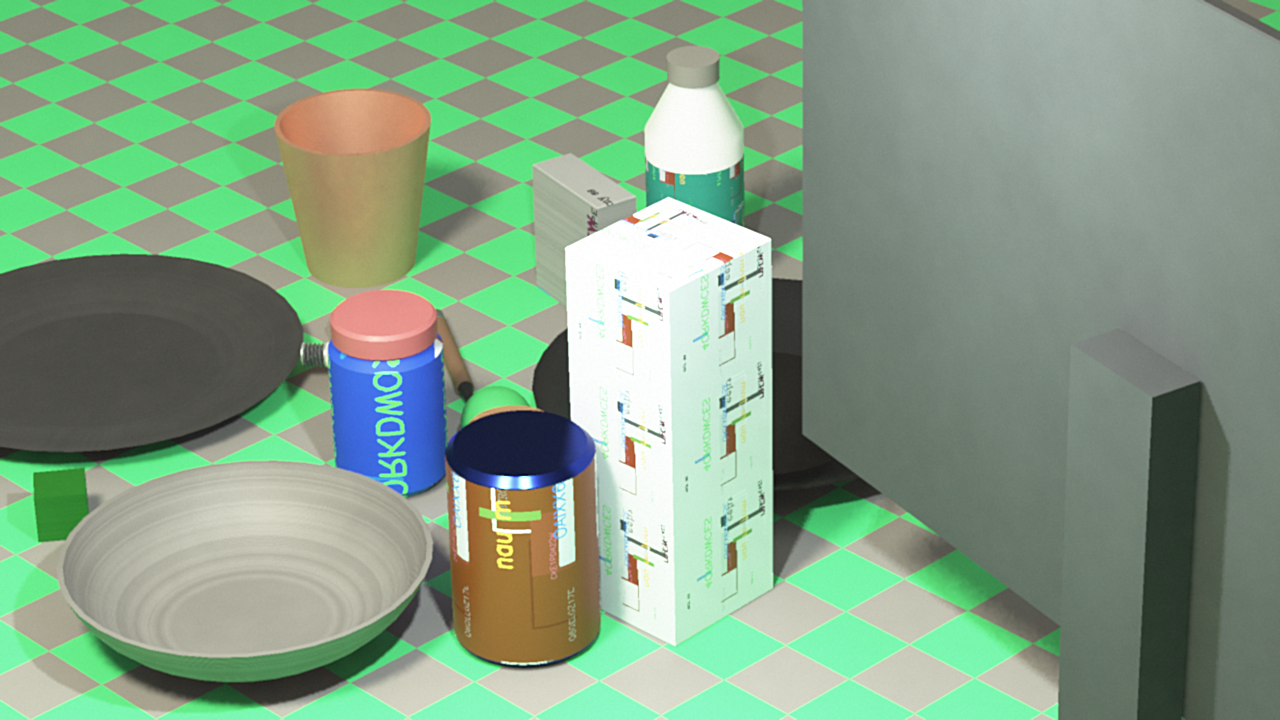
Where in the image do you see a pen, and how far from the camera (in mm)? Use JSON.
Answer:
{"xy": [454, 360], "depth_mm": 2240}

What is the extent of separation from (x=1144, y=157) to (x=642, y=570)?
44.5 centimetres

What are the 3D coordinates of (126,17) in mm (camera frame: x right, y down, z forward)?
(-346, -231, 2691)

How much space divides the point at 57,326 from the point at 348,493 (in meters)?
0.308

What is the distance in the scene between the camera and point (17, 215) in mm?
2433

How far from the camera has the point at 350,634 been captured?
193.5cm

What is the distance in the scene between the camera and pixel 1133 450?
1.663 m

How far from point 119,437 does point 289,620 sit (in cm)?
20.2

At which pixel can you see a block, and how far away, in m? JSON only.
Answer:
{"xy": [59, 502], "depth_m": 2.087}

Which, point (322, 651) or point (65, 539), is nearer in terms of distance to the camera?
point (322, 651)

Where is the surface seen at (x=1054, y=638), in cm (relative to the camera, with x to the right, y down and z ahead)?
(20.7, 13.9, 199.7)

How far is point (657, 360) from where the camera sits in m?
1.924

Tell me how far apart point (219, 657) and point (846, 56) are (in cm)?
41.9

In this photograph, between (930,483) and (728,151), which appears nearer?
(930,483)

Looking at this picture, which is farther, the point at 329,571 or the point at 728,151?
the point at 728,151

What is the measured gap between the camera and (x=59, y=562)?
199.6cm

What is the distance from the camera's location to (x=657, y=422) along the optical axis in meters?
1.941

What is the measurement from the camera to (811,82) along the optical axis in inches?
73.19

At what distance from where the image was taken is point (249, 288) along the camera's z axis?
7.577ft
